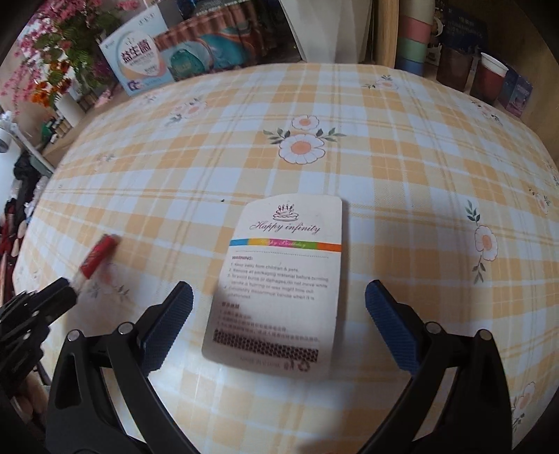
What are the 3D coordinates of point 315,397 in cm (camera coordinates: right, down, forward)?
(2.0, 9.8, 9.0)

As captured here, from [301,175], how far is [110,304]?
19.7 centimetres

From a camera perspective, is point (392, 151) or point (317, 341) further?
point (392, 151)

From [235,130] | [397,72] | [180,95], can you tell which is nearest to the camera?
[235,130]

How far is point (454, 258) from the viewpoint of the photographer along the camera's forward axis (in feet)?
0.367

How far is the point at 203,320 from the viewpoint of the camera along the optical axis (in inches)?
4.74

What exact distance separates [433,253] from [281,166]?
5.19 inches

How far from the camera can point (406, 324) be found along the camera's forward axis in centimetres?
6.7

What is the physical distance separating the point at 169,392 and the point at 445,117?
377mm

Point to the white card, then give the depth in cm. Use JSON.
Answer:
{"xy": [280, 279], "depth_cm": 11.4}

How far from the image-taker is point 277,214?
5.28 inches

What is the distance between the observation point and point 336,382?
93 mm

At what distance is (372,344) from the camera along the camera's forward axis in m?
0.100

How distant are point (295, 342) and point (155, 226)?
5.61 inches

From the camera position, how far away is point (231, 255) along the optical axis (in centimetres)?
12.8

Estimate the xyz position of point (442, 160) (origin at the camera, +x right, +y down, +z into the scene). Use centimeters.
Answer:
(15.0, -5.8, 15.1)

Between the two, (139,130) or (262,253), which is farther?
(139,130)

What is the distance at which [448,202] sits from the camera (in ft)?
0.432
